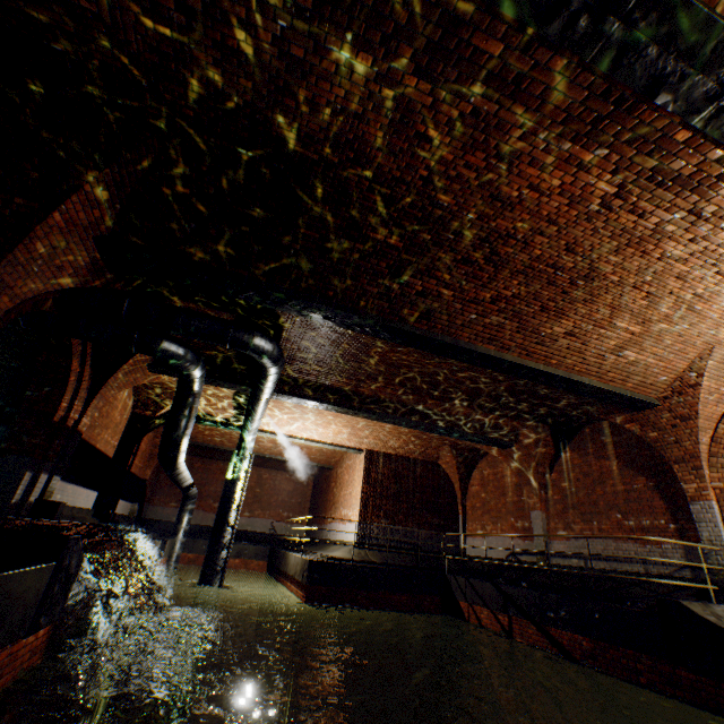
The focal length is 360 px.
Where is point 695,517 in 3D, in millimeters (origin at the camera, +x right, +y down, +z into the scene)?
(7600, 3548, 8258)

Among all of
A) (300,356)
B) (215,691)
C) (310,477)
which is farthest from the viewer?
(310,477)

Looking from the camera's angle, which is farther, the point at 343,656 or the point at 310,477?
the point at 310,477

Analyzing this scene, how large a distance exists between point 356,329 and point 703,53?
5.40m

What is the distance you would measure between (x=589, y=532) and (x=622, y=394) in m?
4.92

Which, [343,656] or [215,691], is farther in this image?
[215,691]

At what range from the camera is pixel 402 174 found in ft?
15.1

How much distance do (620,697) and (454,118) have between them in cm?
1041

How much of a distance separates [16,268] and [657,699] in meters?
12.6

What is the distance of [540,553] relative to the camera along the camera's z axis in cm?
1192

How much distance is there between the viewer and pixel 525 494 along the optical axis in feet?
43.8

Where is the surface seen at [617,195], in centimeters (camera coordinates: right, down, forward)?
(311, -203, 441)

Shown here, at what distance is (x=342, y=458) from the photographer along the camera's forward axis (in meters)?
19.3

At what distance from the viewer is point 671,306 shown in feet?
20.5

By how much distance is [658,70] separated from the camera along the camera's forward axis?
3010 mm

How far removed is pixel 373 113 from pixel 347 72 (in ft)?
1.56

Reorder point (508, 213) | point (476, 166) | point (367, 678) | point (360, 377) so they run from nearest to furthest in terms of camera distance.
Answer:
point (476, 166), point (508, 213), point (360, 377), point (367, 678)

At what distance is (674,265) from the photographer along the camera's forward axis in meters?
5.41

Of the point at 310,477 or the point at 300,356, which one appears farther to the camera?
the point at 310,477

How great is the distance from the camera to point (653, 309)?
6.38m

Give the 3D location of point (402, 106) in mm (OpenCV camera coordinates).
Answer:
(424, -2691, 3818)

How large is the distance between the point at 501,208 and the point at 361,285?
8.15ft

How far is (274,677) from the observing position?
1241 centimetres
